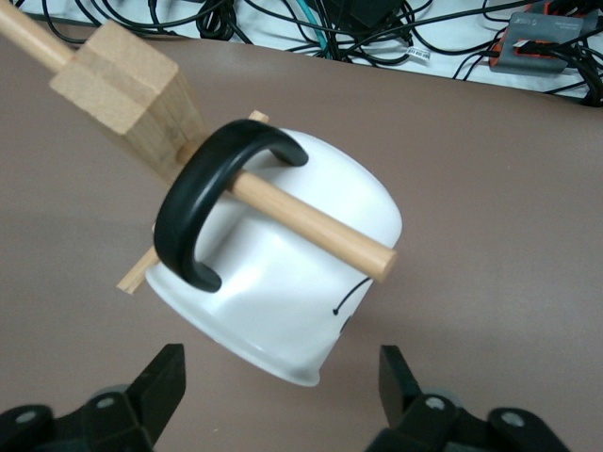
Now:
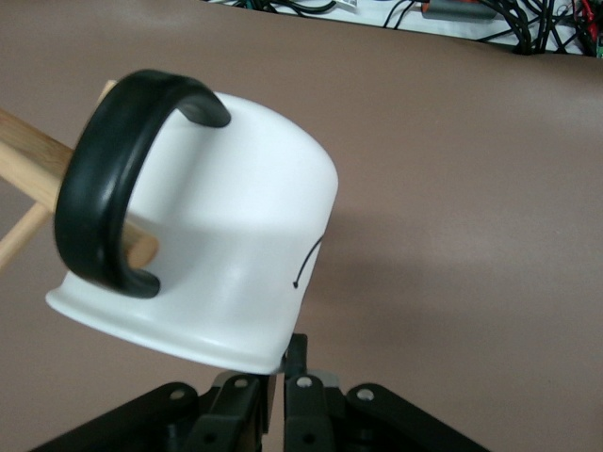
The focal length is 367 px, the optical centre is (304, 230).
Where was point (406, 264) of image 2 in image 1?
[479, 307]
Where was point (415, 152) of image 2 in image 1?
[486, 195]
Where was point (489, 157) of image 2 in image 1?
[562, 204]
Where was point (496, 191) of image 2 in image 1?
[570, 238]
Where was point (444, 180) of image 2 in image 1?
[516, 224]
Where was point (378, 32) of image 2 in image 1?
[448, 83]
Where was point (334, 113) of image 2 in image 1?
[407, 155]
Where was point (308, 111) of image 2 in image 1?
[381, 153]
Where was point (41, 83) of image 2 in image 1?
hidden
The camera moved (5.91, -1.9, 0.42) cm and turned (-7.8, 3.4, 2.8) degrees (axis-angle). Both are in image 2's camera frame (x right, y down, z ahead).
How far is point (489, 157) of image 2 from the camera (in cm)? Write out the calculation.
In image 1: (562, 204)
Lens distortion: small
With the camera's turn undone = (562, 204) rotated by (7.8, -3.4, -2.8) degrees = (533, 143)
Disparity in x = 533 − 489 = 44 px
Pixels from centre = 533 − 304 = 229 px
Depth = (focal length × move right − pixels from centre × move ahead) / disparity = (367 × 5.91 − 229 × 0.42) / 44 = (2168.97 − 96.18) / 44 = 2072.79 / 44 = 47.1 cm
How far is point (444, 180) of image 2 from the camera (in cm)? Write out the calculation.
In image 1: (516, 224)
Lens distortion: small
With the camera's turn undone = (516, 224) rotated by (7.8, -3.4, -2.8) degrees = (489, 165)
Disparity in x = 489 − 444 = 45 px
Pixels from centre = 489 − 304 = 185 px
Depth = (focal length × move right − pixels from centre × move ahead) / disparity = (367 × 5.91 − 185 × 0.42) / 45 = (2168.97 − 77.7) / 45 = 2091.27 / 45 = 46.5 cm
